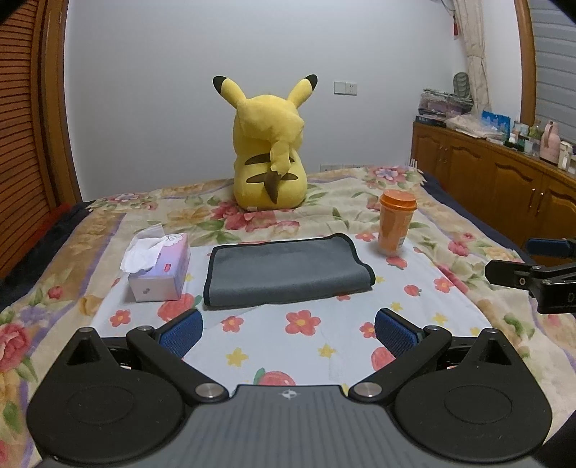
Locate a flowered bedsheet with one point. column 306, row 346
For this image, determine the depth of pixel column 337, row 138. 180.2 centimeters.
Point to a wooden cabinet. column 504, row 180
